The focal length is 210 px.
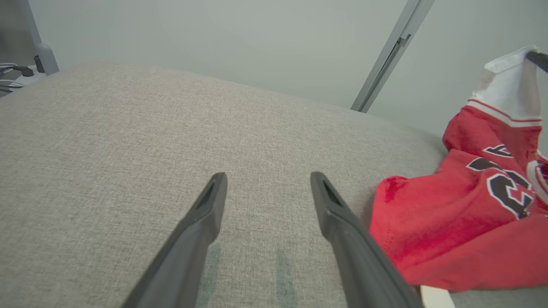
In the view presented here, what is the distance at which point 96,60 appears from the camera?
0.605 metres

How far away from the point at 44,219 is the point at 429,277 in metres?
0.262

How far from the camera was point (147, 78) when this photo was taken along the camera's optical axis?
0.311 meters

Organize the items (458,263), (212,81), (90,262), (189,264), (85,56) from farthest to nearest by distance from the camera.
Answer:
(85,56) → (212,81) → (458,263) → (90,262) → (189,264)

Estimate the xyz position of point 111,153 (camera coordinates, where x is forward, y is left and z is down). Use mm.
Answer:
(180, 138, 3)

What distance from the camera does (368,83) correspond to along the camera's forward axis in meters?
0.665

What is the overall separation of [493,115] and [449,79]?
1.614ft

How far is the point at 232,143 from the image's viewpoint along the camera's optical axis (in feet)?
0.731

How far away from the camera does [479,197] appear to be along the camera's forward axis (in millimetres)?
198

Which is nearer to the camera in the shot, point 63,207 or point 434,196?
point 63,207

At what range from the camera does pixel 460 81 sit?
650 mm

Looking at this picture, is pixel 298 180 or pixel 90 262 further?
pixel 298 180

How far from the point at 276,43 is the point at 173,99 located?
41.5 cm

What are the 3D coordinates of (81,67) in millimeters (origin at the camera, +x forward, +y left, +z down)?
(313, 293, -127)

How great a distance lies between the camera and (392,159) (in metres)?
0.276

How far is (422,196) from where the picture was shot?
196 millimetres

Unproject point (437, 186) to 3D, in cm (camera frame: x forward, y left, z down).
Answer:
(21.0, -16.5, 3.7)

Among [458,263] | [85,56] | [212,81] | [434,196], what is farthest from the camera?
[85,56]

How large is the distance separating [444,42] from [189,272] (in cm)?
80.7

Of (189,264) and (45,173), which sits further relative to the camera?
(45,173)

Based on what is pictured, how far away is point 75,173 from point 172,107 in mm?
123

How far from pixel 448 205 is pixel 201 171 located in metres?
0.220

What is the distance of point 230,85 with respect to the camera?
36.5 centimetres
